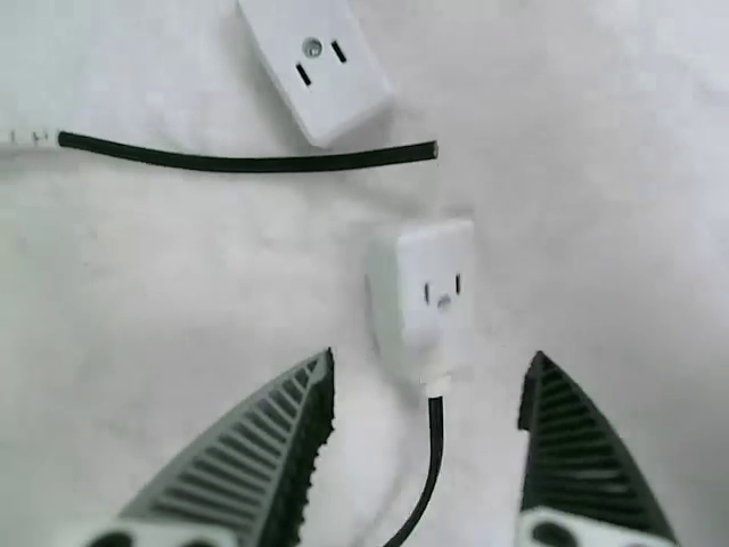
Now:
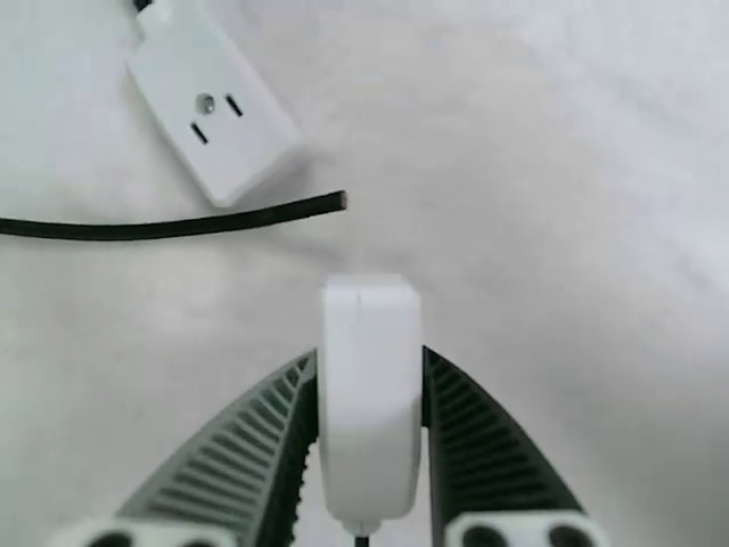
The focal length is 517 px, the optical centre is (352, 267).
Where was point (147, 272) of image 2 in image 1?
[232, 205]
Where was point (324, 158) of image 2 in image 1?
[415, 111]
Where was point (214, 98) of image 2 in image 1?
[321, 43]
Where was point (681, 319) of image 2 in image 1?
[717, 290]
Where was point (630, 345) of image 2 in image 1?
[669, 311]
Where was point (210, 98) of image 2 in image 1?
[316, 42]
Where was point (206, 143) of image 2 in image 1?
[309, 84]
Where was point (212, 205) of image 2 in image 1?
[303, 146]
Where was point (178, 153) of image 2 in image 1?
[278, 92]
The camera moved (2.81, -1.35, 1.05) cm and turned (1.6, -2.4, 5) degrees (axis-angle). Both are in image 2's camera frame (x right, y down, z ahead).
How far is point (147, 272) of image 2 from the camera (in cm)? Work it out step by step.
Match in image 1: (232, 205)
Lens distortion: small
With the camera's turn undone = (232, 205) rotated by (-1.6, 2.4, -5) degrees = (251, 230)
Shift in x = 251 - 147 = 104 px
Pixels from centre = 251 - 352 = -101 px
Depth = (focal length × move right - pixels from centre × move ahead) / shift = (517 × 2.81 - (-101) × 1.05) / 104 = (1452.77 - (-106.05)) / 104 = 1558.82 / 104 = 15.0 cm
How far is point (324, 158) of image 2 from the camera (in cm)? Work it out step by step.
Match in image 1: (415, 111)
Lens distortion: small
With the camera's turn undone = (415, 111) rotated by (-1.6, 2.4, -5) degrees = (423, 120)
Shift in x = 423 - 324 = 99 px
Pixels from centre = 423 - 352 = 71 px
Depth = (focal length × move right - pixels from centre × move ahead) / shift = (517 × 2.81 - 71 × 1.05) / 99 = (1452.77 - 74.55) / 99 = 1378.22 / 99 = 13.9 cm
